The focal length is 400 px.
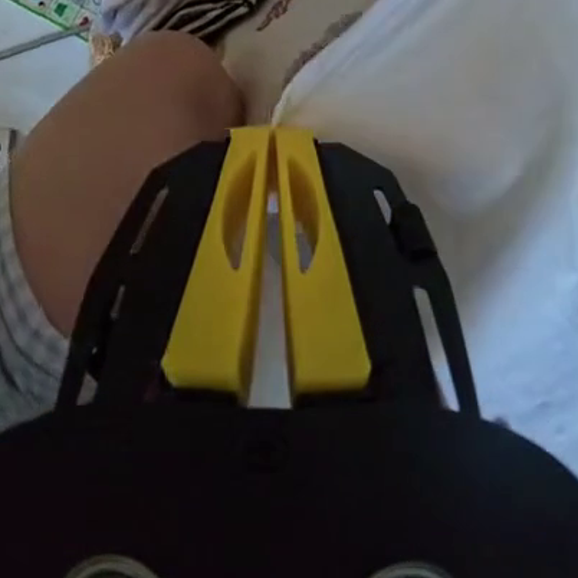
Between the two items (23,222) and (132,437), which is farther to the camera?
(23,222)

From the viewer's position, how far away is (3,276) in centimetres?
28.2

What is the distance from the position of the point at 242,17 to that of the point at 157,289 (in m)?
0.422

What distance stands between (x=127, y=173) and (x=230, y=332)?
24.7 cm

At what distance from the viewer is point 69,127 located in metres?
0.268

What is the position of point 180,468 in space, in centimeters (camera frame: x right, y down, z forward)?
(-1.4, 2.5, 5.4)

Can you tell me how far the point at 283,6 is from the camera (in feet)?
1.025

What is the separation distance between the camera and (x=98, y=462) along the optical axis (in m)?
0.053

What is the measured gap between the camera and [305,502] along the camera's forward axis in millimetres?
52

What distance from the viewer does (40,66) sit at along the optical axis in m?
1.155

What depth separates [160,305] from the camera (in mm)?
75

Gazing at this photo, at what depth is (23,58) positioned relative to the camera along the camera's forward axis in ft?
3.629

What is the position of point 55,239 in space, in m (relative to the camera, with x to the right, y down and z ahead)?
(-0.177, -0.027, 0.280)

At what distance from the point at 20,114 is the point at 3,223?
126.1cm

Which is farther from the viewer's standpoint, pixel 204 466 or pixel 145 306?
pixel 145 306

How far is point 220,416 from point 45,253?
0.287 m

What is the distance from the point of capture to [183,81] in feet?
0.899

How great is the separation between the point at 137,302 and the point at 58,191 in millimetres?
255

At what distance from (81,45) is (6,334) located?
1.431m

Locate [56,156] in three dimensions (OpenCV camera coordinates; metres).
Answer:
(-0.180, -0.091, 0.270)

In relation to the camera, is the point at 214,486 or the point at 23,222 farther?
the point at 23,222

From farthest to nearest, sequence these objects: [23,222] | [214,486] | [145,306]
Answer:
[23,222] > [145,306] > [214,486]

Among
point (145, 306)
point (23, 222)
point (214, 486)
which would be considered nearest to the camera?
point (214, 486)
